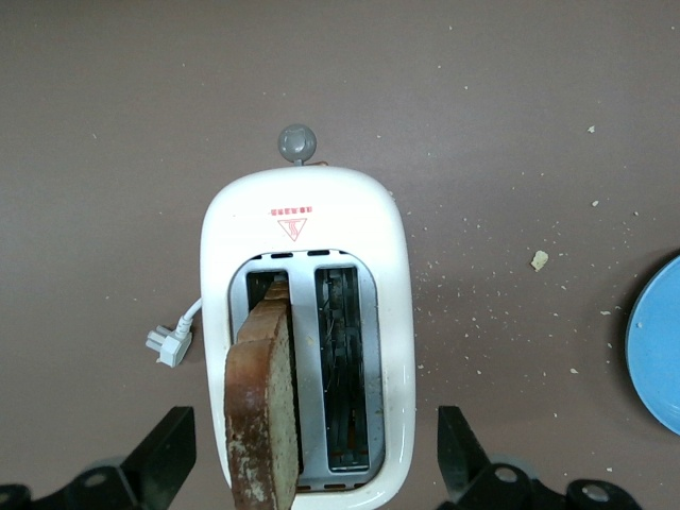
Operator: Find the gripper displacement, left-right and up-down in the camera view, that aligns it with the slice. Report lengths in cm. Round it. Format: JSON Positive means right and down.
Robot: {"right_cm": -3, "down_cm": 0}
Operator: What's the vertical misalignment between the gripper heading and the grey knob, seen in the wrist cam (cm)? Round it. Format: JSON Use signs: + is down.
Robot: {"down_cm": -13}
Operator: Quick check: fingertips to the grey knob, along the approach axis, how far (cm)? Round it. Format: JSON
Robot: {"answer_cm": 10}
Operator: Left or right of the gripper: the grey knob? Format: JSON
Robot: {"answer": "left"}
